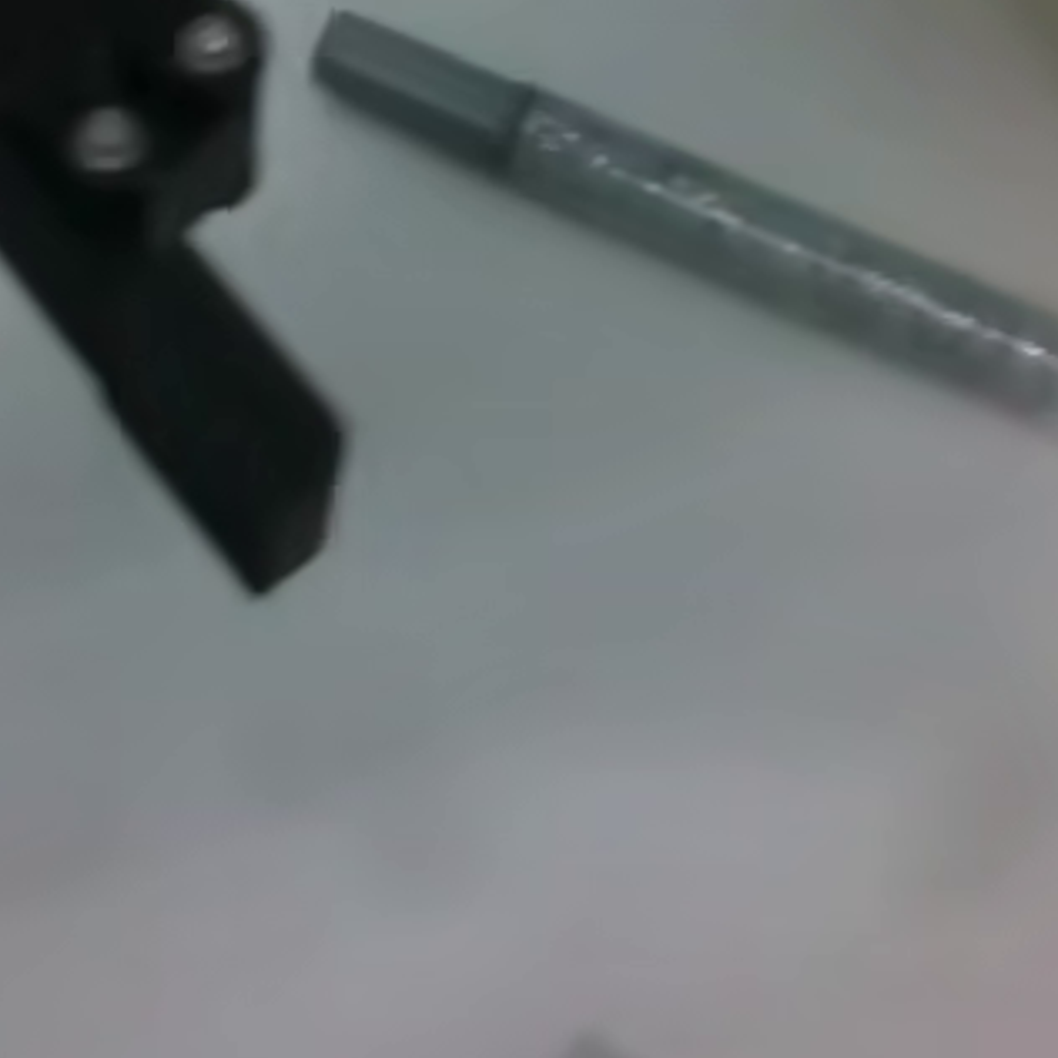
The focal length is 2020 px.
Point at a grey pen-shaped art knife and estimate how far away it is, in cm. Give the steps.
Position in the image: (738, 232)
Endpoints: (728, 290), (771, 192)
Apparent size = √((771 - 728)² + (290 - 192)²) = 107 px
Actual size ≈ 1.5 cm
Distance = focal length × actual size / apparent size = 2020 × 1.5 / 107 = 28.3 cm
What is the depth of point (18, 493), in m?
0.285
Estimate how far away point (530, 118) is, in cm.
28.3
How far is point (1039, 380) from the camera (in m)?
0.266
